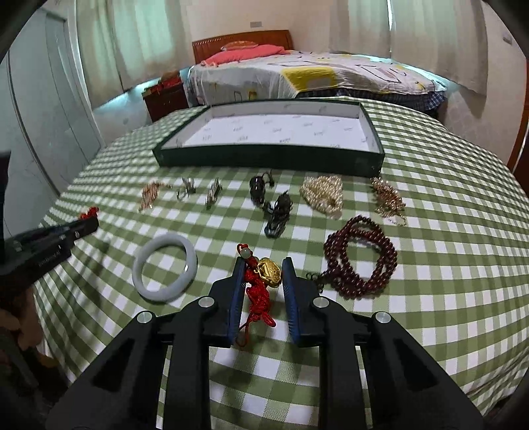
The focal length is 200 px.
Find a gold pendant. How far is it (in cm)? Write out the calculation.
Position in the image: (268, 271)
Opposite edges: (259, 260), (279, 284)
Apparent size = √((279 - 259)² + (284 - 260)²) = 31 px
Physical size ≈ 1.9 cm
Depth = focal length × physical size / apparent size = 200 × 1.9 / 31 = 12.3 cm
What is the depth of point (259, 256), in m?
0.17
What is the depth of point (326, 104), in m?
0.35
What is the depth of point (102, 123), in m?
1.73
